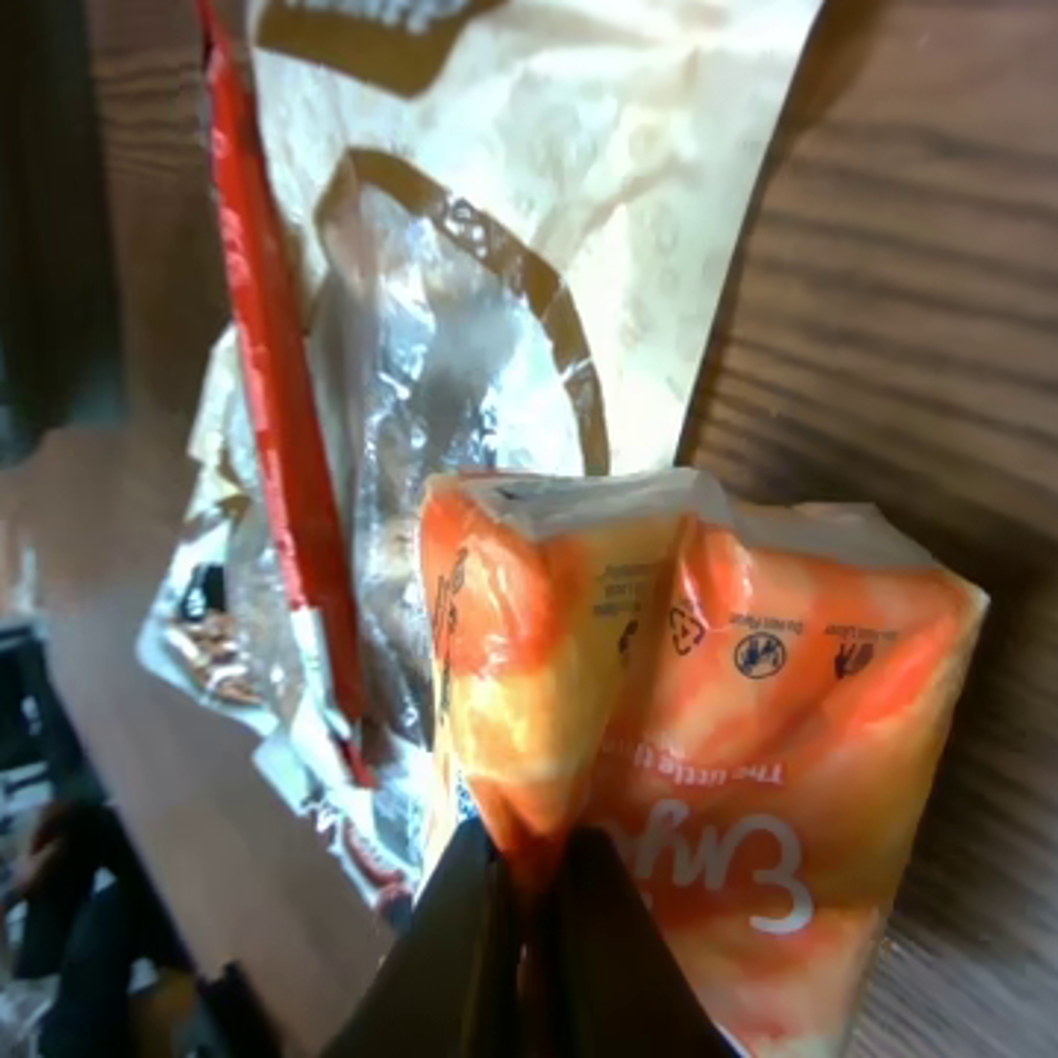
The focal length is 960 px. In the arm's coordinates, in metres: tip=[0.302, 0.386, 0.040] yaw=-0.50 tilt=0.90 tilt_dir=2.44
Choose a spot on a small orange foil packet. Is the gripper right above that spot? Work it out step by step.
Small orange foil packet: pixel (709, 721)
Going straight down, the gripper lands at: (844, 727)
Offset right in the picture ≈ 0.009 m (measured parallel to the ground, though from here the point appears left of the landing spot)
Offset up in the picture ≈ 0.016 m
Picture right, in the arm's axes = (cos(yaw), sin(yaw)) = (cos(-0.50), sin(-0.50)) = (0.878, -0.479)
Picture up, in the arm's axes = (-sin(yaw), cos(yaw)) = (0.479, 0.878)
Move = offset right · picture right + offset up · picture up = 0.009 · (0.878, -0.479) + 0.016 · (0.479, 0.878) = (0.016, 0.010) m
New position = tip + move = (0.302, 0.386) + (0.016, 0.010) = (0.318, 0.396) m
Length of the move = √(0.016² + 0.010²) = 0.019 m
Lined up (within 0.02 m)? 0.019 < 0.02, so yes
